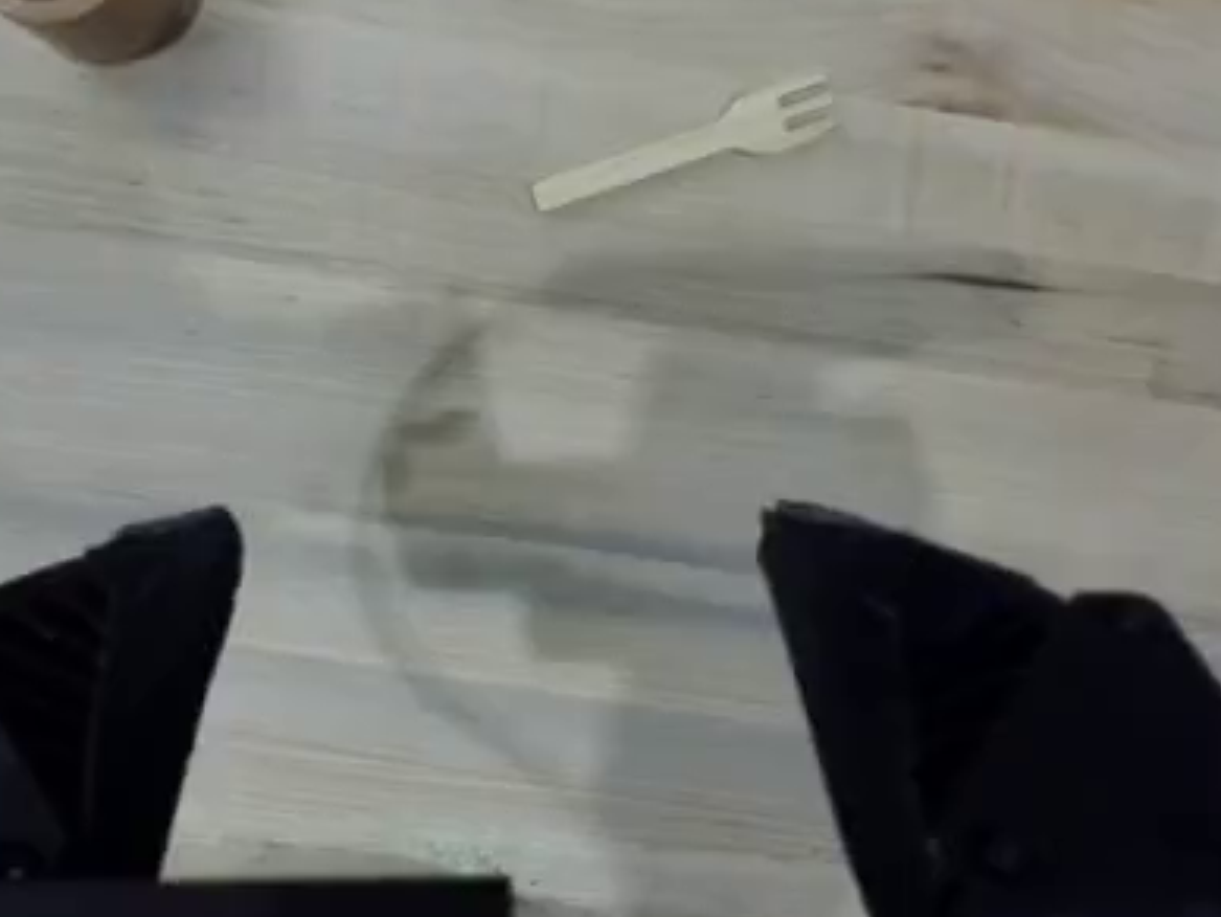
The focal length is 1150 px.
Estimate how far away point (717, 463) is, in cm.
43.0
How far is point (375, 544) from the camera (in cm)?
43.5
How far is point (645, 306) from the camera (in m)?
0.424
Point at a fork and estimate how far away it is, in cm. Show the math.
Position in the image: (776, 117)
Edge pixels: (530, 189), (829, 103)
Apparent size = sqrt((829 - 530)^2 + (189 - 103)^2) = 311 px
Physical size ≈ 11.2 cm
Depth = focal length * physical size / apparent size = 1150 * 11.2 / 311 = 41.4 cm
